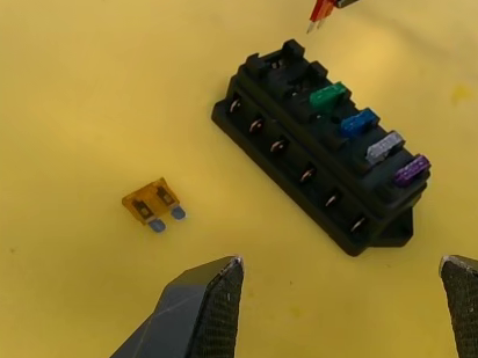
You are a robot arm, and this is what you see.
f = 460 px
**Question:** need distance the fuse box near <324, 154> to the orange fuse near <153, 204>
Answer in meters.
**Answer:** around 0.072 m

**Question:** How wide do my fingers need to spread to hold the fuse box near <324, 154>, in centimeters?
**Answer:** around 5.1 cm

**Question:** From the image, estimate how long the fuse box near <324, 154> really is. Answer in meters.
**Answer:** around 0.108 m

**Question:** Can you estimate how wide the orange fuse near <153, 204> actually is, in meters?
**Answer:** around 0.019 m

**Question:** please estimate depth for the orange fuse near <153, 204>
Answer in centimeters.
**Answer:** around 18.0 cm

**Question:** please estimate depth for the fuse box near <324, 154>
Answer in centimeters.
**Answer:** around 19.1 cm

